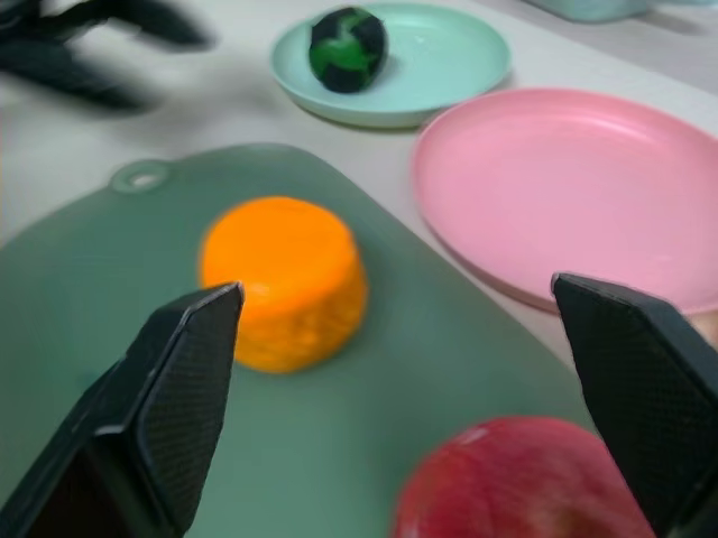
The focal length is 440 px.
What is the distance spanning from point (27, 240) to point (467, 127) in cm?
28.5

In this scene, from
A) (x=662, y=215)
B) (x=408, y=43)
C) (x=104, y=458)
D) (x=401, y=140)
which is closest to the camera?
(x=104, y=458)

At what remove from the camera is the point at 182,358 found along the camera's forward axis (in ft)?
0.225

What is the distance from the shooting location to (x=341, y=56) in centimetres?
32.2

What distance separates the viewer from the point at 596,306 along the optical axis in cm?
8.2

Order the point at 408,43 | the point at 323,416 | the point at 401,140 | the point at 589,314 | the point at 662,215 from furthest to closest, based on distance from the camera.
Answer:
the point at 408,43 → the point at 401,140 → the point at 662,215 → the point at 323,416 → the point at 589,314

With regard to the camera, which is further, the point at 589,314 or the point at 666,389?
the point at 589,314

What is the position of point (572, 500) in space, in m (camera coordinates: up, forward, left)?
(-0.053, 0.099, -0.050)

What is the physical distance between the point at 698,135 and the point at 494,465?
27.0 cm

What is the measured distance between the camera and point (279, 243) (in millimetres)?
170

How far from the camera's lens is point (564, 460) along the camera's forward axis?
0.346 ft

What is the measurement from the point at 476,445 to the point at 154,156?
0.285 meters

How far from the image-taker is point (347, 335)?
0.183 metres

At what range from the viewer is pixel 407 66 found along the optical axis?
37.3 cm

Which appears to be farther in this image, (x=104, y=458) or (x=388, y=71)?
(x=388, y=71)

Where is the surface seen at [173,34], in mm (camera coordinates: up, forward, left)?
(142, 266, 109)

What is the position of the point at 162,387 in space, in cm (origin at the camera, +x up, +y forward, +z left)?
(-1.7, 6.2, 2.7)

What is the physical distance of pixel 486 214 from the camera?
257 millimetres

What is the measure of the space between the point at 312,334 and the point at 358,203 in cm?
12.1

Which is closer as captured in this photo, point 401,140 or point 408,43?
point 401,140

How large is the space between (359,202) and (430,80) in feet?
0.497

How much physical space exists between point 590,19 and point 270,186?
0.397 meters

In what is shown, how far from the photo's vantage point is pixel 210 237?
0.176 meters
